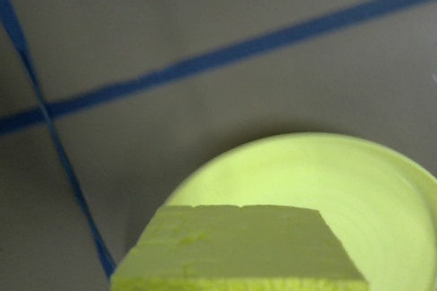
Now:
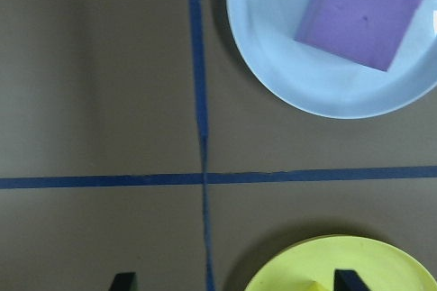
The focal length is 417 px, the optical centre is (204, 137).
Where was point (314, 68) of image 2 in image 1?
out of view
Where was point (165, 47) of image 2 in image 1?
out of view
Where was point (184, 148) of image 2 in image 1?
[0, 74]
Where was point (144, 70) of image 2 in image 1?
out of view
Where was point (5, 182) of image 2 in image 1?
out of view
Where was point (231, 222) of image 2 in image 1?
[107, 168]
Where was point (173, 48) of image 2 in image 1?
out of view
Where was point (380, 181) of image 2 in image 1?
[307, 42]
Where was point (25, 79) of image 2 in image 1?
out of view
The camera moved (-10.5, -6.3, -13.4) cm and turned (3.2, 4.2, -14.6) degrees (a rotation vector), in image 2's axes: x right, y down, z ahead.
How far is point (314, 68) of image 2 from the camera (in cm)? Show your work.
Match in image 1: out of view, so can't triangulate
Depth ≈ 33.8 cm
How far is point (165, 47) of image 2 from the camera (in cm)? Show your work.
Match in image 1: out of view, so can't triangulate
Depth ≈ 34.7 cm
